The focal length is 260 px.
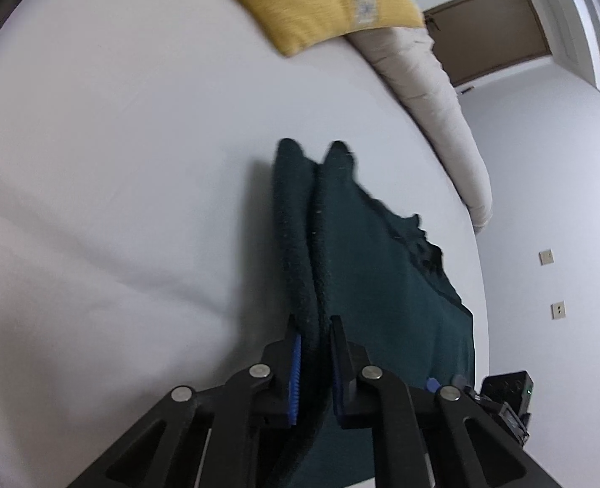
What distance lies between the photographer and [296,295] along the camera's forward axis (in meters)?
0.12

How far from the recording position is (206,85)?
15.9 cm

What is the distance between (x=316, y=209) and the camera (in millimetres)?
159

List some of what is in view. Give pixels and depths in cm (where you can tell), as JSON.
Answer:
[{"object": "dark green garment", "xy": [381, 292]}, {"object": "white bed", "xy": [116, 183], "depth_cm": 10.4}]

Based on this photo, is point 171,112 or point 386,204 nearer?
point 171,112

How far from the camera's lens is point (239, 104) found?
177 millimetres

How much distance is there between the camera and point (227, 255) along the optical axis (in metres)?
0.14

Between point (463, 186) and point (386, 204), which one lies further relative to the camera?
point (463, 186)

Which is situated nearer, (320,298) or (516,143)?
(320,298)

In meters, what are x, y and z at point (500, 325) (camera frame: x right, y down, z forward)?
(1.152, 0.458, 1.092)

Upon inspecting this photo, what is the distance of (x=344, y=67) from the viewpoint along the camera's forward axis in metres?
0.36

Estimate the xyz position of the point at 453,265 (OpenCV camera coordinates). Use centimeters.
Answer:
(30.9, 4.1, 45.5)

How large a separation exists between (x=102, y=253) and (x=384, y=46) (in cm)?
60.9

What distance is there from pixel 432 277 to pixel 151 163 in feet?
1.11

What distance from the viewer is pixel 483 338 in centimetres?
54.9

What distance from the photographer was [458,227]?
586mm

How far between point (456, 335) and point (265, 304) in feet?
1.06

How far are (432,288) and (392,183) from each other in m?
0.15
